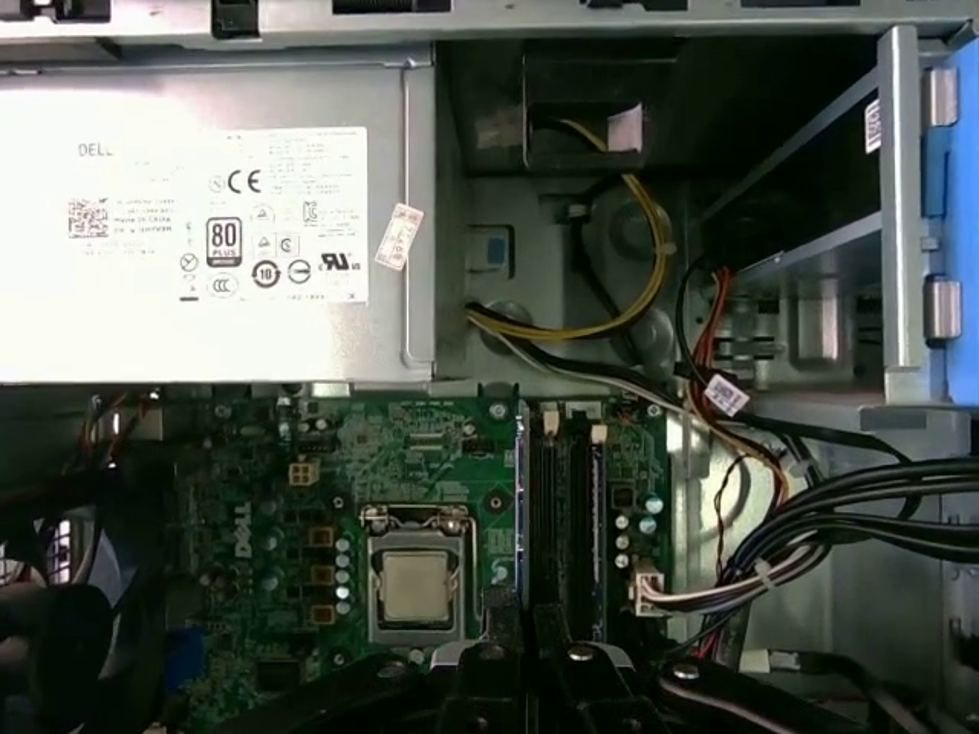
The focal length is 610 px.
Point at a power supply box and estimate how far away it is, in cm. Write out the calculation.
Location: (219, 217)
Edge pixels: (217, 55), (217, 381)
Size in the image = 381 - 55 = 326 px
True size ≈ 7.9 cm
Depth = focal length * true size / size in the image = 610 * 7.9 / 326 = 14.8 cm
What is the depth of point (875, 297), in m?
0.281
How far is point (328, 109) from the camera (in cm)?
14.5
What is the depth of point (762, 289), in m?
0.258
